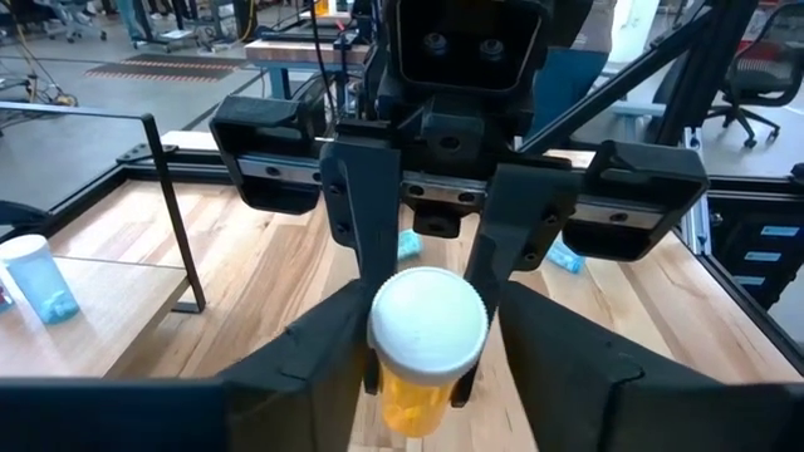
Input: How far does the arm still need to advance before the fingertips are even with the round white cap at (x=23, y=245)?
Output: About 148 mm
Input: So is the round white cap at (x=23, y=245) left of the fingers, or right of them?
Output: Left
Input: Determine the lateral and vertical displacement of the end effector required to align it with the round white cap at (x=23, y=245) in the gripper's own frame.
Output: Left: 262 mm; down: 45 mm
